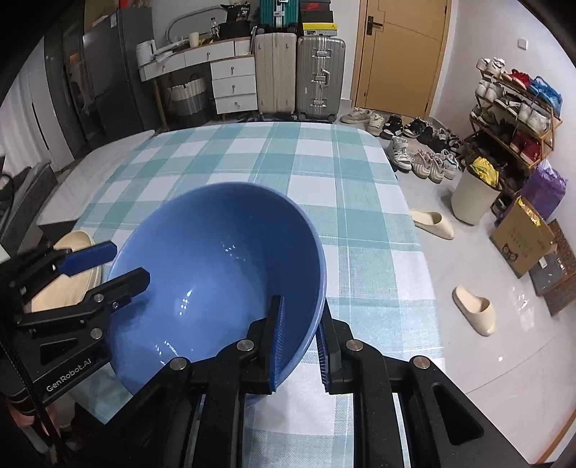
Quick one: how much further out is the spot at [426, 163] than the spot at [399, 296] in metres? 0.841
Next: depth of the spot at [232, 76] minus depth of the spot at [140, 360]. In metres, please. 1.108
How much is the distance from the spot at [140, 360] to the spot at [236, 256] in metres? 0.124
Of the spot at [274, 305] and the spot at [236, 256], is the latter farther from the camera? Yes
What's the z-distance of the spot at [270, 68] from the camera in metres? 1.202
